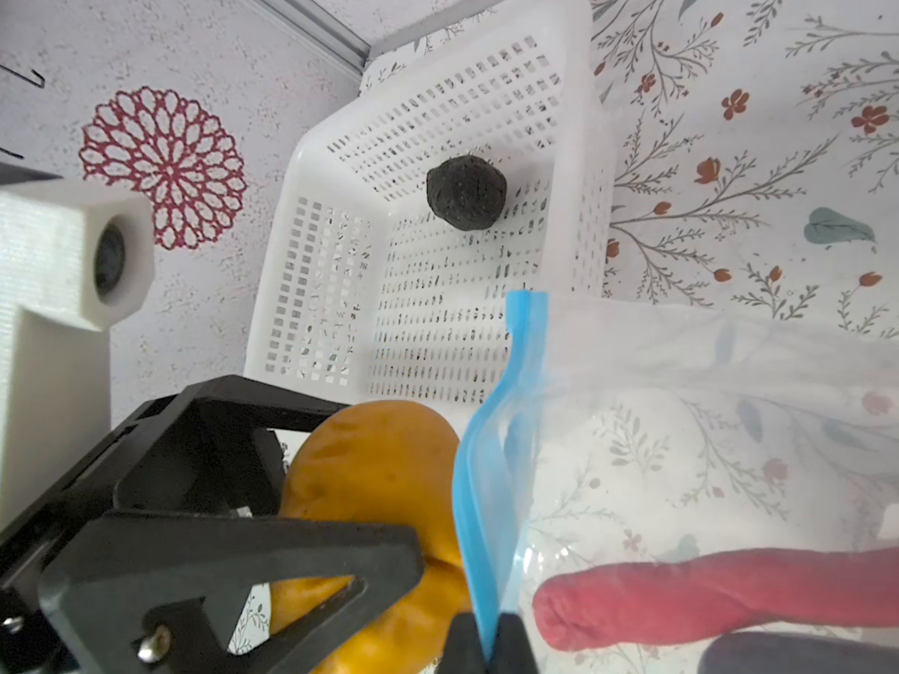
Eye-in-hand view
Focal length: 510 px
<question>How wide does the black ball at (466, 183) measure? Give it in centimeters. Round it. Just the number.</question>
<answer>6</answer>
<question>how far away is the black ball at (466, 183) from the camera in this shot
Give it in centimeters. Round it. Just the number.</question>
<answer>38</answer>
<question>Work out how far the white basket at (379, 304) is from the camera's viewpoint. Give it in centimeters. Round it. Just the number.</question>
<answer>53</answer>
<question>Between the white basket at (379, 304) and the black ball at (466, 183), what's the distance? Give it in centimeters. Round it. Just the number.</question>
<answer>19</answer>
